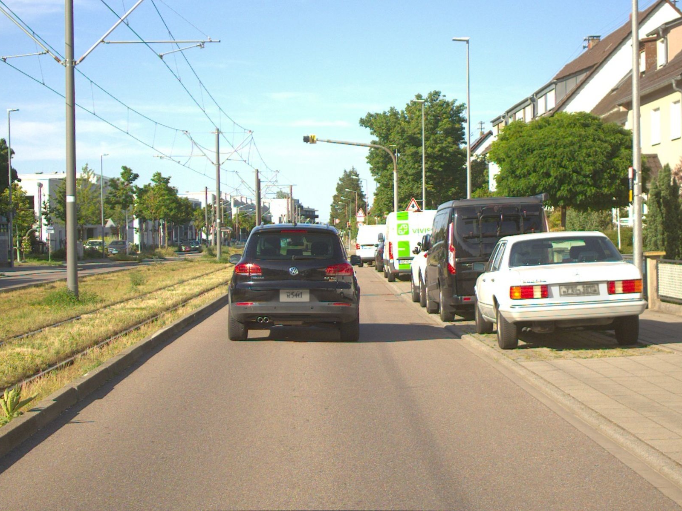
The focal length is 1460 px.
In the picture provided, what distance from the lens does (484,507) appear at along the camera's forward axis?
8.08 meters

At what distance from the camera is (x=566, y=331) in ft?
61.3

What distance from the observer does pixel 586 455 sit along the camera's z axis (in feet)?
32.5

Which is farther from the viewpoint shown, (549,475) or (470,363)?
(470,363)

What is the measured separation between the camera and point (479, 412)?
1220 centimetres

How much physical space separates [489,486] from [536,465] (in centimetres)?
89

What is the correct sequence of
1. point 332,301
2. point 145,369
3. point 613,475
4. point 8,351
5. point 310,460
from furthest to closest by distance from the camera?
point 332,301
point 8,351
point 145,369
point 310,460
point 613,475

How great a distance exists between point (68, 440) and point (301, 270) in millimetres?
8994

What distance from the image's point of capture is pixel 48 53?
1280 inches

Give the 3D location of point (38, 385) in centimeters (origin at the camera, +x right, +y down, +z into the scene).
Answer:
(-283, 121, 1361)

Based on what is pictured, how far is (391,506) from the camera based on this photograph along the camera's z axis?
317 inches

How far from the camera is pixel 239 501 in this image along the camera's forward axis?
8.18 meters

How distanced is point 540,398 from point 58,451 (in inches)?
196

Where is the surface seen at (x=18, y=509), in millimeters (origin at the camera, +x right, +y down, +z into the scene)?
(-1766, 1380, 7971)

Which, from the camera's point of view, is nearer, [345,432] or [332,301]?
[345,432]

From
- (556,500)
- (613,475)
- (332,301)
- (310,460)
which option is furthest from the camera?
(332,301)

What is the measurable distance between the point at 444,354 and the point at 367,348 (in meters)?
1.28

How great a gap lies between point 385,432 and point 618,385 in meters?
3.66

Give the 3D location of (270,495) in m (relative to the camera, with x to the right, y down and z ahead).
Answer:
(-0.40, 1.37, 8.38)

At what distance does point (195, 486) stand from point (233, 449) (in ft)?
5.07

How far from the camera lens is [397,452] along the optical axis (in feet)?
32.9

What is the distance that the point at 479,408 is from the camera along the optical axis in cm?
1244

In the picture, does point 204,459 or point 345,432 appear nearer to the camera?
point 204,459
